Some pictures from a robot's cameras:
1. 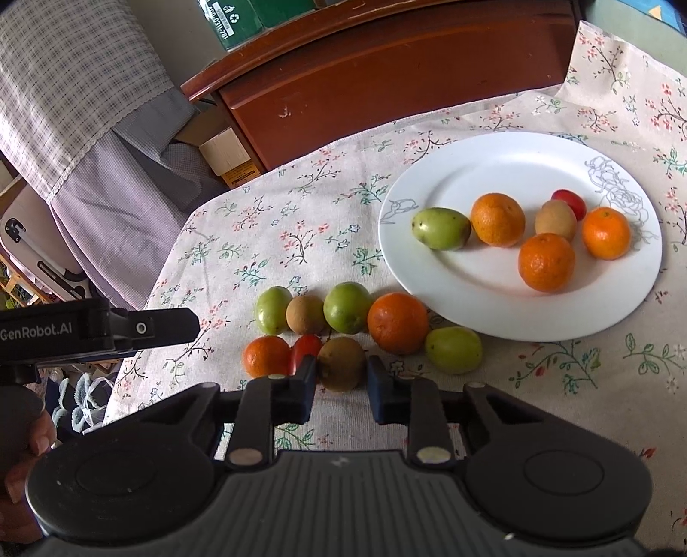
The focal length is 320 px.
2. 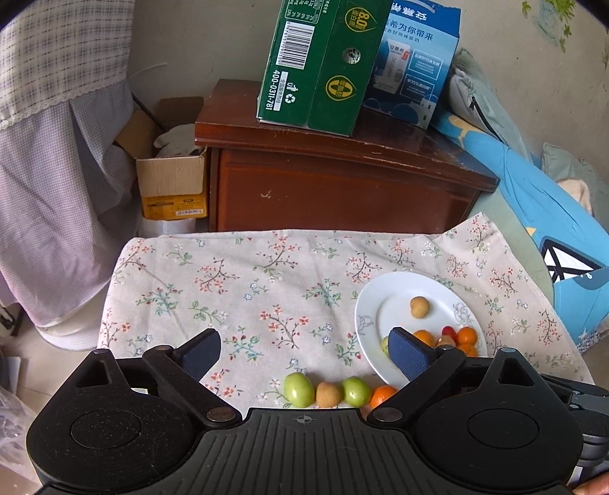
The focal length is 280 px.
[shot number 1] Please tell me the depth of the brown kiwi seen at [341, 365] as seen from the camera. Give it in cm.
The camera is 14.0 cm from the brown kiwi seen at [341, 365].

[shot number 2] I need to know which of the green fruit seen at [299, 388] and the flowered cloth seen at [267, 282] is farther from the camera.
The more distant is the flowered cloth.

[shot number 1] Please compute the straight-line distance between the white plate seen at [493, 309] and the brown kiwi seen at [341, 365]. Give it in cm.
Straight line: 8.4 cm.

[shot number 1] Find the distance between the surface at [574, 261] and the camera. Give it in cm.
13.2 cm or so.

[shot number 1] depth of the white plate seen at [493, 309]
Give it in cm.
15.3 cm from the camera.

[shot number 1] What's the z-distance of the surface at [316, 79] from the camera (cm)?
29.7 cm or so.

